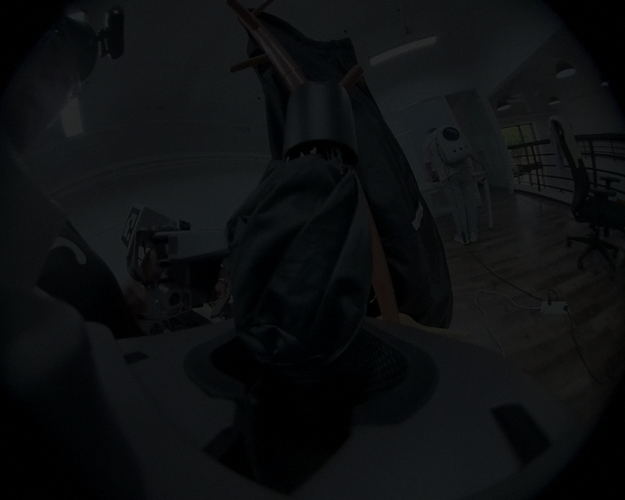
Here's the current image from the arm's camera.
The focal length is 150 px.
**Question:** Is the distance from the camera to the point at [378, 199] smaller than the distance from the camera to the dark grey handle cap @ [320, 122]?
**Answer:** no

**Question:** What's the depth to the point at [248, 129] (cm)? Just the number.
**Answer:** 276

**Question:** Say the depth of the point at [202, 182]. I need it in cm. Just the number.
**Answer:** 244

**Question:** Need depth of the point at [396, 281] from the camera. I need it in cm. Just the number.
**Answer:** 22

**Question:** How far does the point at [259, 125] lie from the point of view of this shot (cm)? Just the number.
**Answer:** 287

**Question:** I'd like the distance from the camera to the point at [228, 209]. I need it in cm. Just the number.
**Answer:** 291

